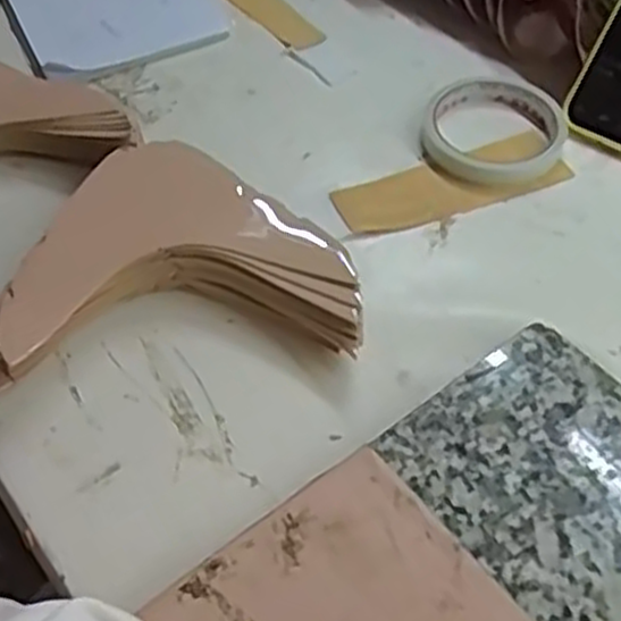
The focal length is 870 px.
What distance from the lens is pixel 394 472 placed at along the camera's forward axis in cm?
43.2

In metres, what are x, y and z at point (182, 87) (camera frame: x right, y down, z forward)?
(-0.095, -0.163, 0.630)

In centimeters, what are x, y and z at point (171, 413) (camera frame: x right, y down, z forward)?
(-7.7, 5.7, 47.5)

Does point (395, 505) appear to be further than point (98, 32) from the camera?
No

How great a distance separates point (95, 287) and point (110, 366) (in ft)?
0.151

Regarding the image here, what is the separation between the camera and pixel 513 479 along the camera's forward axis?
1.431 ft

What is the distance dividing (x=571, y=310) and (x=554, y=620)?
7.44 inches

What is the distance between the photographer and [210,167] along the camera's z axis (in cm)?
53.5

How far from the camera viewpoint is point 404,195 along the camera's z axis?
569 millimetres

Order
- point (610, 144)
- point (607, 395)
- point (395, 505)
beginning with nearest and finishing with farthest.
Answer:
point (395, 505), point (607, 395), point (610, 144)

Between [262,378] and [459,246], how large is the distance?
0.493ft

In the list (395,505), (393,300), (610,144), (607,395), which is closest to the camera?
(395,505)

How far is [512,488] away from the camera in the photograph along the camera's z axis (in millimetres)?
433

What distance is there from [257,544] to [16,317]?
176 mm

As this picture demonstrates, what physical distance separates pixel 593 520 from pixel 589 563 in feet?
0.069

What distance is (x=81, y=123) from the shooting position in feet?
1.868

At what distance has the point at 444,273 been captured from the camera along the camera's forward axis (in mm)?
539

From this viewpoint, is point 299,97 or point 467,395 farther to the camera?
point 299,97

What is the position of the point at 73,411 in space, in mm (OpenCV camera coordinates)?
(-132, 56, 476)

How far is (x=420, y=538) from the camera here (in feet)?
1.356

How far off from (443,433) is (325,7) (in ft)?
1.229

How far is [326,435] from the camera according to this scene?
18.69 inches

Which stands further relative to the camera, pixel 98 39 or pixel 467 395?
pixel 98 39
